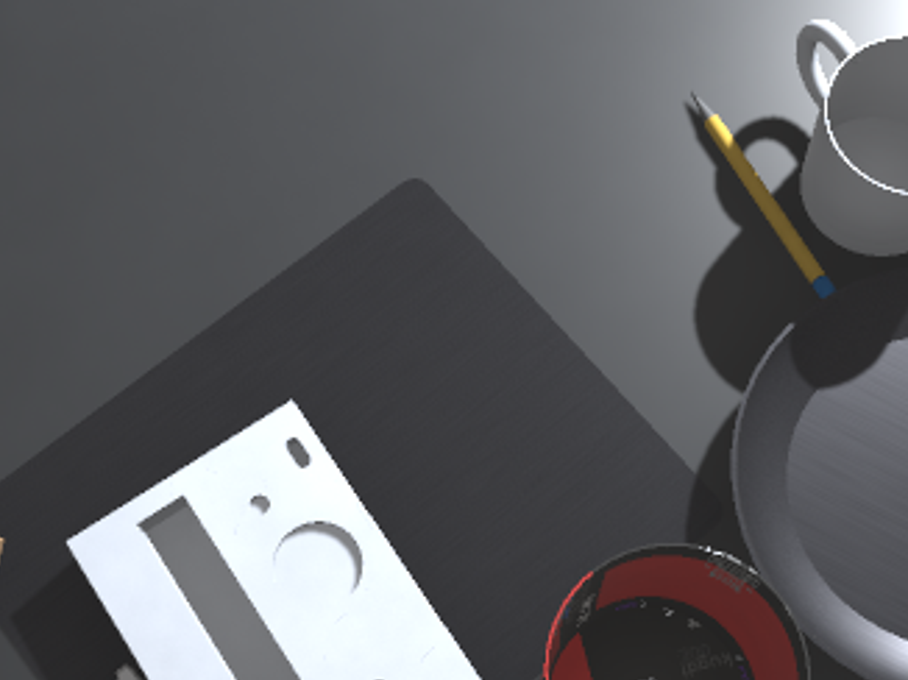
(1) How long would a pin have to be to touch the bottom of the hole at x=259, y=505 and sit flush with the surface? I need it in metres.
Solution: 0.003 metres
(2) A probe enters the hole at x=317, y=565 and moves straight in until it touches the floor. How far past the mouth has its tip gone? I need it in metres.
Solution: 0.003 metres
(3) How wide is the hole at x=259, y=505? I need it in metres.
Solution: 0.009 metres
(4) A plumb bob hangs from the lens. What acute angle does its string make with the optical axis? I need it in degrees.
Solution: 22 degrees
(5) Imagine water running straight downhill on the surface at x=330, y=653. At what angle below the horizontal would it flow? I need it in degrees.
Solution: 0 degrees
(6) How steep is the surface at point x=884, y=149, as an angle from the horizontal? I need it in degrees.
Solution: 0 degrees
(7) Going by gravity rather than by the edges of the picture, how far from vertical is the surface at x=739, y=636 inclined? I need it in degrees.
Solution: 4 degrees
